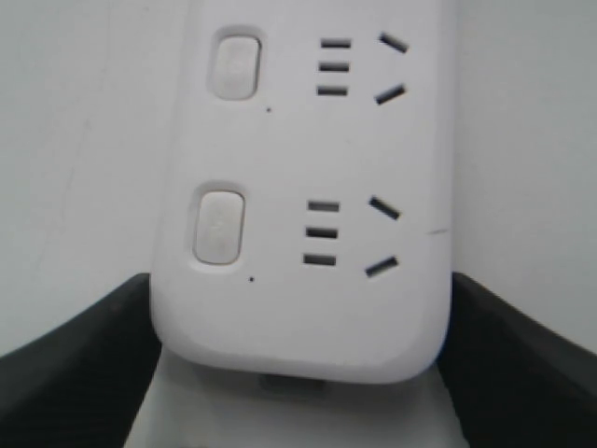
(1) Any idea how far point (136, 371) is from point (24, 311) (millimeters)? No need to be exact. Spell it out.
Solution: Fifty-nine millimetres
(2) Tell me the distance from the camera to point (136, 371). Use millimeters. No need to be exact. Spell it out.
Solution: One hundred six millimetres
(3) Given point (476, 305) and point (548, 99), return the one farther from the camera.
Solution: Point (548, 99)
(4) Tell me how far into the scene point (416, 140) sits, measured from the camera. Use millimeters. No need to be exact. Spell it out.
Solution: One hundred nine millimetres
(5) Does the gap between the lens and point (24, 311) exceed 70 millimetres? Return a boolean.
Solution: True
